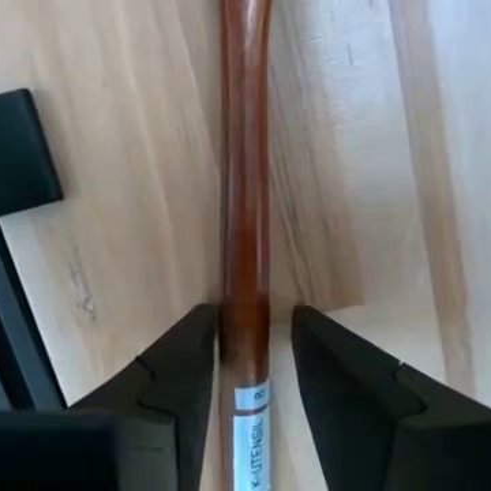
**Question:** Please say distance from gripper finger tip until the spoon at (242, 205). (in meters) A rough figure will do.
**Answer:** Approx. 0.04 meters.

